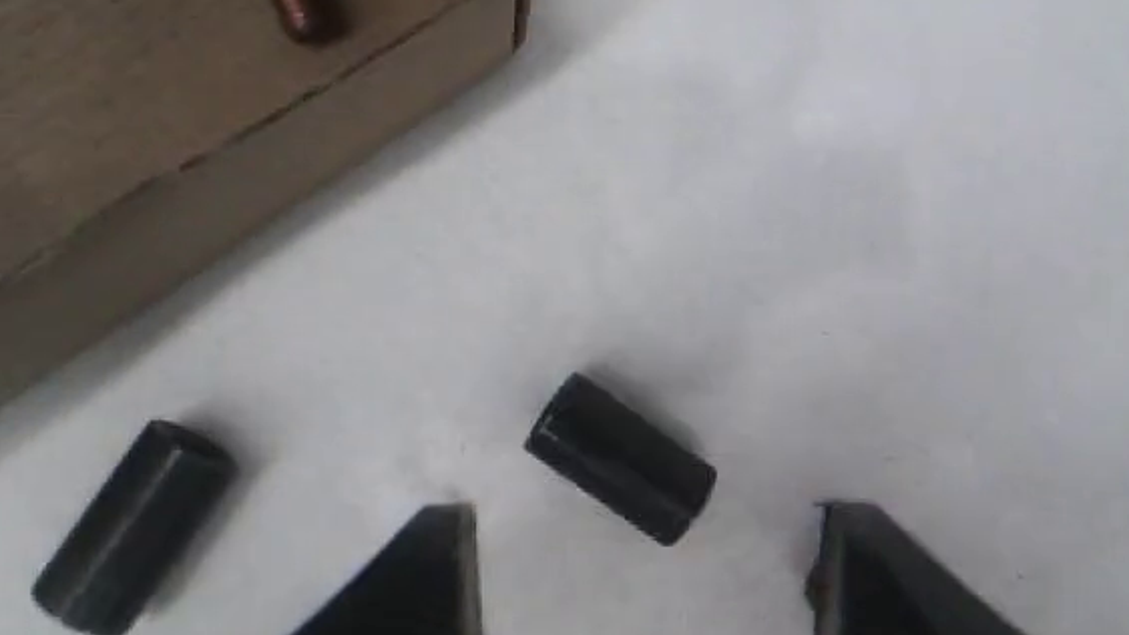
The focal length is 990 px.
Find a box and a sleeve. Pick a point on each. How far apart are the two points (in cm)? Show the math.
Box: pixel (242, 187), depth ≈ 15.6 cm
Sleeve: pixel (619, 459), depth ≈ 18.1 cm
Gap in the image plane ≈ 7.5 cm
Depth gap = 18.1 − 15.6 = 2.5 cm
Distance = √(gap in the image plane² + depth gap²) = √(7.5² + 2.5²) = 7.9 cm
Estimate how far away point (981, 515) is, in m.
0.208
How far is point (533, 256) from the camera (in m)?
0.198
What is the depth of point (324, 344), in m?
0.191
